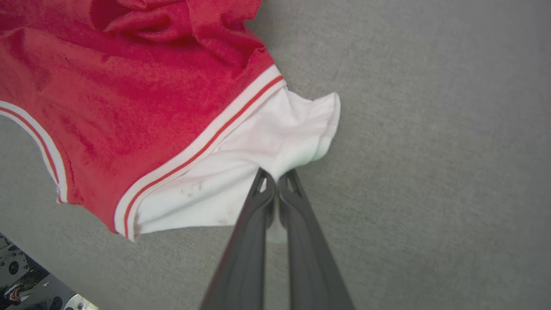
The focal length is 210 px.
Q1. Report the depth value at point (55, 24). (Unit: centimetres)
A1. 17.1 cm.

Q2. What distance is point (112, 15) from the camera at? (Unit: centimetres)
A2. 15.9 cm.

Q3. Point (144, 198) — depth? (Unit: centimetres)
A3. 14.3 cm.

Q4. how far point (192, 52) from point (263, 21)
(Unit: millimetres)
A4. 65 mm.

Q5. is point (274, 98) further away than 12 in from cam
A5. No.

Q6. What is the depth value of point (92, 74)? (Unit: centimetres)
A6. 17.3 cm.

